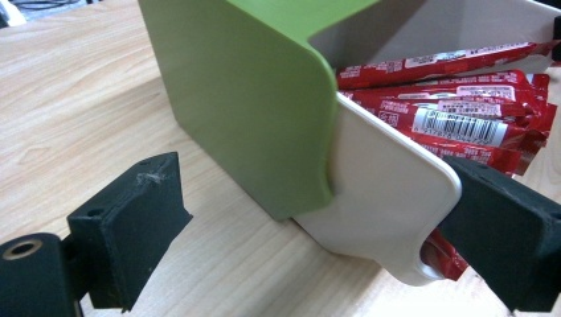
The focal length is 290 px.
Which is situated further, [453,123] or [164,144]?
[164,144]

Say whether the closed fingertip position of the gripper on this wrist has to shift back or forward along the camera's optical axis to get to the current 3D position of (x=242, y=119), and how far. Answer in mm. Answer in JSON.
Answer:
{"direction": "forward", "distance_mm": 28}

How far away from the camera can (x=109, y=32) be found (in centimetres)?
30.5

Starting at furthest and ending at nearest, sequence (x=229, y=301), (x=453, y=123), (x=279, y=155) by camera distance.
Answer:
1. (x=229, y=301)
2. (x=279, y=155)
3. (x=453, y=123)

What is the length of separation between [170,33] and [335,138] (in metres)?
0.107

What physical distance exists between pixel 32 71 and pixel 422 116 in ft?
1.065

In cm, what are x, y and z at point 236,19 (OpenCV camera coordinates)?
(-1.6, -5.0, 10.2)

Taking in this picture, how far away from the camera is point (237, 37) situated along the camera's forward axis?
0.108m

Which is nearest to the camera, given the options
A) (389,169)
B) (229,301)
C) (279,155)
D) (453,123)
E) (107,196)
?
(107,196)

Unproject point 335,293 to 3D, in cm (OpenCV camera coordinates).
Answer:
(3.2, 7.9, 16.7)

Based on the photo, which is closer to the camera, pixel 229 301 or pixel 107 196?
pixel 107 196

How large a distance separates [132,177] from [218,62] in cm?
7.6

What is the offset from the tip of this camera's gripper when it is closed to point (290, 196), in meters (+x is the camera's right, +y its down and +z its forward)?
(-0.004, 0.012, 0.038)

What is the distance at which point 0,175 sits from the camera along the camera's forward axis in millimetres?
197

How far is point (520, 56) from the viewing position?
0.139 m

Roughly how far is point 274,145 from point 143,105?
16.5 centimetres

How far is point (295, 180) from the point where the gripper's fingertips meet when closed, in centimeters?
2.4

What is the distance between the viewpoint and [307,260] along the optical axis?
177 mm

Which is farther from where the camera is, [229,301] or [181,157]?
[181,157]

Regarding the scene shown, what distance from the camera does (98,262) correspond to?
55 millimetres

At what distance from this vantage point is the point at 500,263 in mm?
68

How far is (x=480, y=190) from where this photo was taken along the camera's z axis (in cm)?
7.2

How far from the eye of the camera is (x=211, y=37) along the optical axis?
0.398ft

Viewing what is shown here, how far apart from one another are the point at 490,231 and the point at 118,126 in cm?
24.6

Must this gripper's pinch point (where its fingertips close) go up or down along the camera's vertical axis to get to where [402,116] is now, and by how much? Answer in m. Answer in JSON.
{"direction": "up", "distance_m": 0.026}

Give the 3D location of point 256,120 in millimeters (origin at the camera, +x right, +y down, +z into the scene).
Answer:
(-11, -18, 133)

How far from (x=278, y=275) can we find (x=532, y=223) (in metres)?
0.136
